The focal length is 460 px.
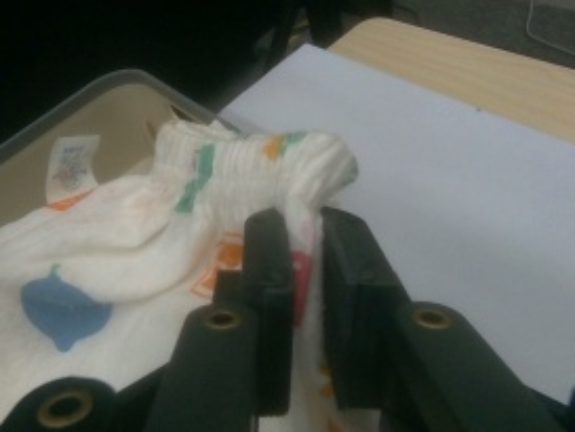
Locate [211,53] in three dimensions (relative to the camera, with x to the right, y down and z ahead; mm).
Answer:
(-237, -505, 1409)

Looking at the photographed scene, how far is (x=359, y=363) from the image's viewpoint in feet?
0.26

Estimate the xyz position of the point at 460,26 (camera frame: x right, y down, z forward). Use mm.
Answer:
(568, -627, 1537)

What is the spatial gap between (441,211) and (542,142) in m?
0.10

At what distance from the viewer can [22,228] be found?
0.16 m

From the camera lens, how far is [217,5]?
1331 millimetres

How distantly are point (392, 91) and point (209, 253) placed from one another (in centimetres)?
32.3

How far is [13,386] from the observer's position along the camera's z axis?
128 mm

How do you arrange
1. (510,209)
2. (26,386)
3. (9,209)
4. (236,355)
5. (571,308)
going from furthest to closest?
(9,209), (510,209), (571,308), (26,386), (236,355)

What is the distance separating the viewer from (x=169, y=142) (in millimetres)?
165

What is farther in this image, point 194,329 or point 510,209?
point 510,209

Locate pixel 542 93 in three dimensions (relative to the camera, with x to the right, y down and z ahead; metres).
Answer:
(0.214, -0.103, 0.396)

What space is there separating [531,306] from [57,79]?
3.665ft

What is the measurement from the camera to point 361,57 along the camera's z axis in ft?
1.59

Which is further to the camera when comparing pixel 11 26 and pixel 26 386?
pixel 11 26

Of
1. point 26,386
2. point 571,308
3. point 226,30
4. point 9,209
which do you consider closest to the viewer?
point 26,386

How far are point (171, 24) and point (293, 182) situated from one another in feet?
4.19

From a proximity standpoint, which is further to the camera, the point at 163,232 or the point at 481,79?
the point at 481,79

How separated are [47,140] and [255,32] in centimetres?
127.6

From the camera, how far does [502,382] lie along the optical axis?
5.7 cm

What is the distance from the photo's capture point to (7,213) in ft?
1.20

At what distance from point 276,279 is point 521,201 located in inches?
11.28

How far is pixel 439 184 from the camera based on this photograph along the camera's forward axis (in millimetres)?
339
